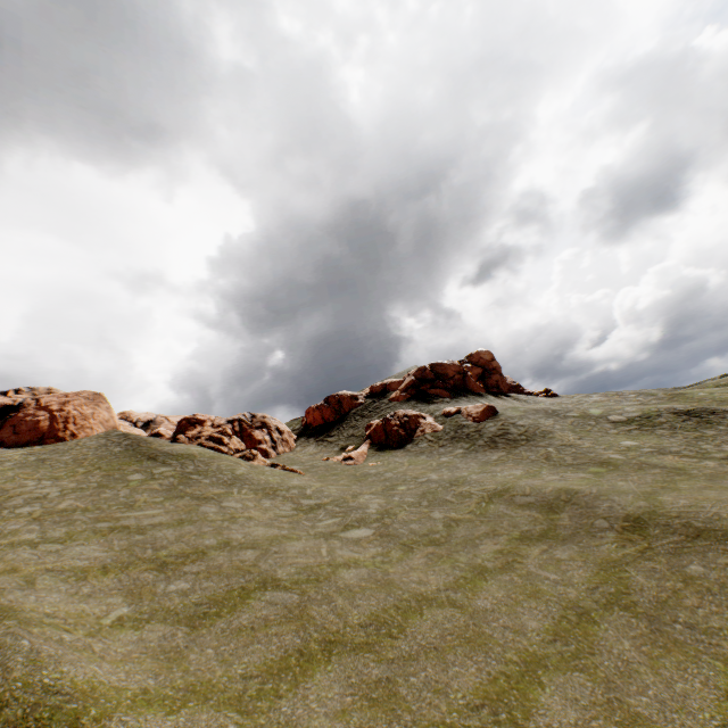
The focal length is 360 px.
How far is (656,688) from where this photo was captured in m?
7.34

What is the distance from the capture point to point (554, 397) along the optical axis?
49250mm

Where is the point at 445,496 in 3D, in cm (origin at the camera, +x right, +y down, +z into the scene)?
(442, 721, 1980)

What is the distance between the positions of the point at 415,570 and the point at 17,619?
34.4ft

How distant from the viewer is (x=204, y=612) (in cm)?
963

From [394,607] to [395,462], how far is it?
1894 cm

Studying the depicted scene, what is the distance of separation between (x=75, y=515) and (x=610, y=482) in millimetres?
24675

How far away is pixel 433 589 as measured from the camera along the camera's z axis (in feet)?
36.8

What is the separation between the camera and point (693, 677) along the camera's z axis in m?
7.60

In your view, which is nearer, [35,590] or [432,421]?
[35,590]

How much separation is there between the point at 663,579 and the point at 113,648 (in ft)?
47.6

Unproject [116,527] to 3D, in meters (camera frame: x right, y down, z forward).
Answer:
(-9.81, 6.47, 14.43)

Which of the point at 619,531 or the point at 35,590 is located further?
the point at 619,531

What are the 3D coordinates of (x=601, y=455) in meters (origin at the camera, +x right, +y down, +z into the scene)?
(15.18, 5.86, 23.30)

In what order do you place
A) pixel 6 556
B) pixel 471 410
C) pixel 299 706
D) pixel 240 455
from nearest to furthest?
pixel 299 706, pixel 6 556, pixel 240 455, pixel 471 410

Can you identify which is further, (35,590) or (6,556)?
(6,556)

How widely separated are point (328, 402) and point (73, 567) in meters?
36.9

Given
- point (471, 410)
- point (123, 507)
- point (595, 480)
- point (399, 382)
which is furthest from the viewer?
point (399, 382)

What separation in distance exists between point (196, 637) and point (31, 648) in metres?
3.17

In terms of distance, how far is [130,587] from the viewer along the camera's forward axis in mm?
10453

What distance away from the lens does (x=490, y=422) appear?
31359mm

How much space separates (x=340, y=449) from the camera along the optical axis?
118ft

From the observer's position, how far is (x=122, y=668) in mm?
7242
